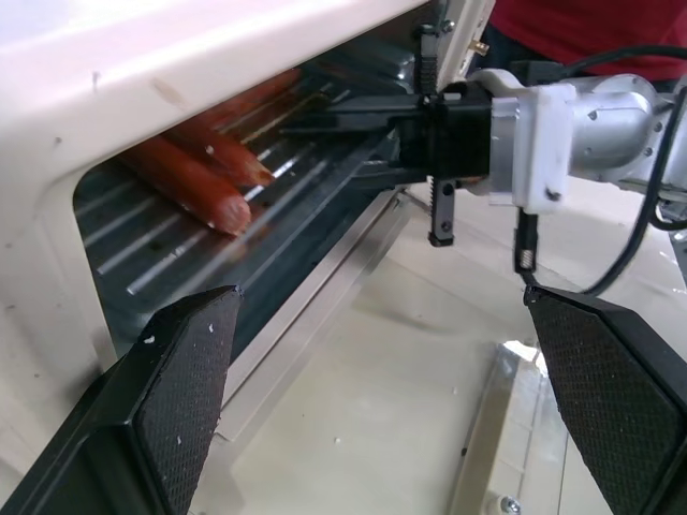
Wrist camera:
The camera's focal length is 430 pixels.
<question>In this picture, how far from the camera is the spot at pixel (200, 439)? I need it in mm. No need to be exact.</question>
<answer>75</answer>
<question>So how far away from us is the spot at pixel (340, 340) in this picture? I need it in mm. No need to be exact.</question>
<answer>251</answer>
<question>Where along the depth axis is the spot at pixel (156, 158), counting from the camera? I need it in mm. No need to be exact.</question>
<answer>170</answer>
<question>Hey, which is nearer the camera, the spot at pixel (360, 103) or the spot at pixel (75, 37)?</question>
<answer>spot at pixel (75, 37)</answer>
